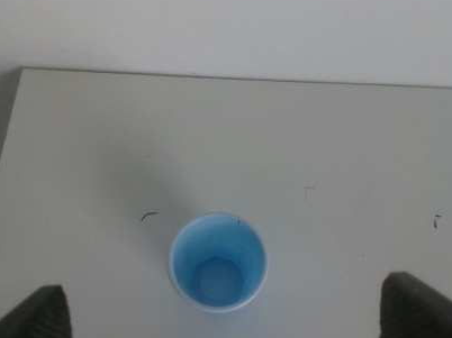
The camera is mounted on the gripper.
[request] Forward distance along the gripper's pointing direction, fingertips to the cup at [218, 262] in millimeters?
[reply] 292 mm ahead.
